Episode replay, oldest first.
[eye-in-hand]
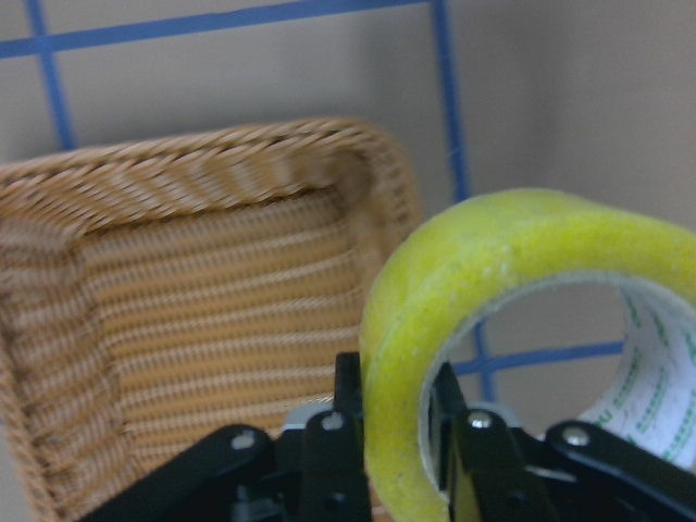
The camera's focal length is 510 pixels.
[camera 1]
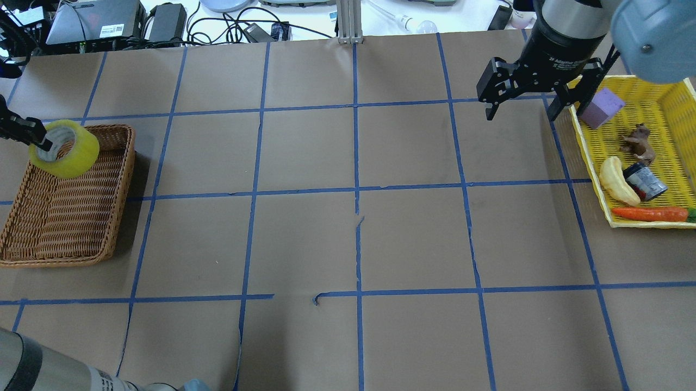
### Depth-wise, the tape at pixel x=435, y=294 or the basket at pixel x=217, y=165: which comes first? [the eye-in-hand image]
the tape

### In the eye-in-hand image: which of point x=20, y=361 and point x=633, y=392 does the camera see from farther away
point x=20, y=361

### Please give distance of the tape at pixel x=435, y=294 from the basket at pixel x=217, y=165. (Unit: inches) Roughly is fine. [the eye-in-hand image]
~8 inches

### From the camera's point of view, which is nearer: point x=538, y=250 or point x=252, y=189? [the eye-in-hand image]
point x=538, y=250

